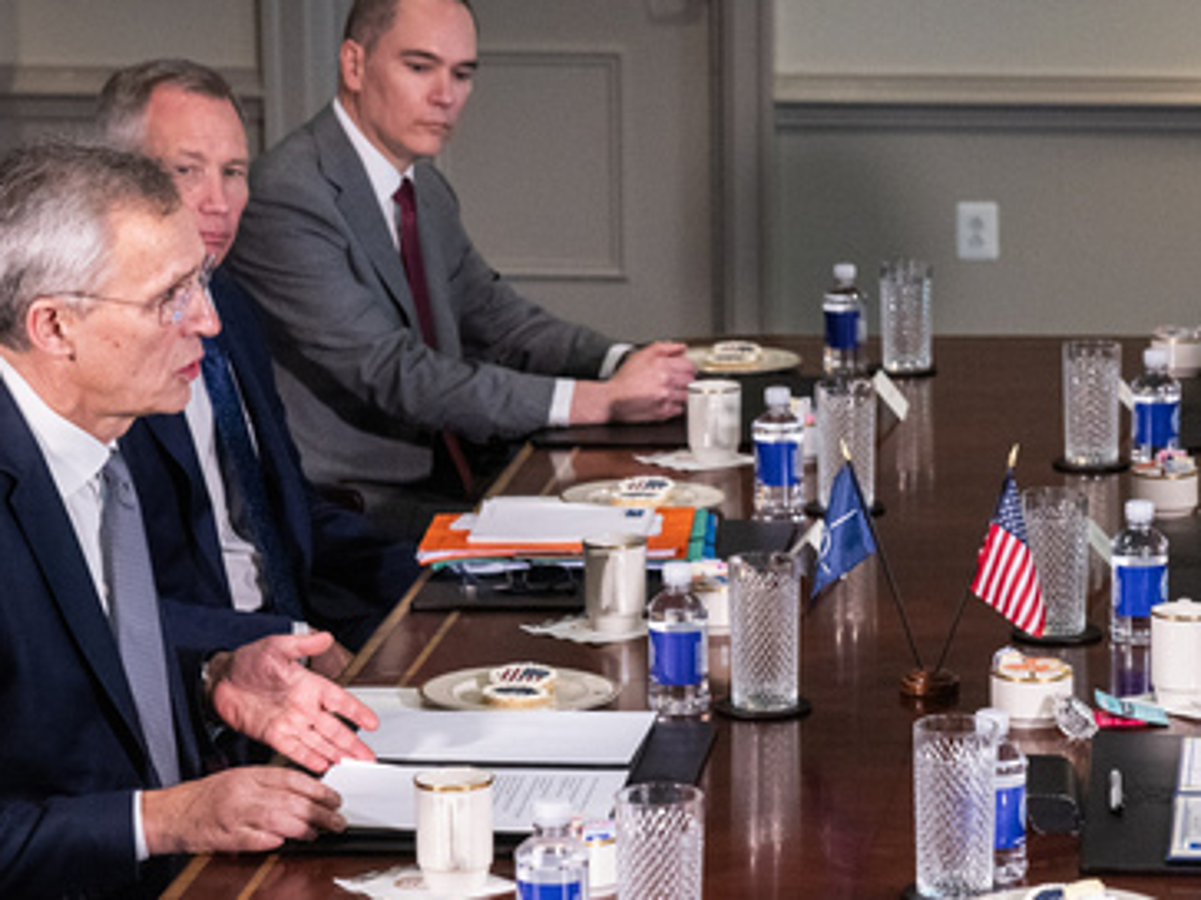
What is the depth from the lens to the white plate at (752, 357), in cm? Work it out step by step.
Edges: (689, 356), (801, 361)
True size across the line of sight ~ 19.6 cm
Apparent size = sqrt((801 - 689)**2 + (361 - 356)**2) = 112 px
Focal length ~ 2910 px
Depth = focal length * true size / apparent size = 2910 * 19.6 / 112 = 509.3 cm
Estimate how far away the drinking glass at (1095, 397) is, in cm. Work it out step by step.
Edges: (1092, 338), (1092, 472)
True size across the line of sight ~ 19.8 cm
Apparent size = 472 - 338 = 134 px
Depth = focal length * true size / apparent size = 2910 * 19.8 / 134 = 430.0 cm
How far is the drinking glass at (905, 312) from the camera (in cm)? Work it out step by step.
Edges: (904, 260), (906, 377)
True size across the line of sight ~ 20.5 cm
Apparent size = sqrt((906 - 904)**2 + (377 - 260)**2) = 117 px
Depth = focal length * true size / apparent size = 2910 * 20.5 / 117 = 509.9 cm
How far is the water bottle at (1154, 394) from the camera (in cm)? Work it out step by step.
Edges: (1154, 340), (1154, 461)
True size across the line of sight ~ 17.9 cm
Apparent size = 461 - 340 = 121 px
Depth = focal length * true size / apparent size = 2910 * 17.9 / 121 = 430.5 cm
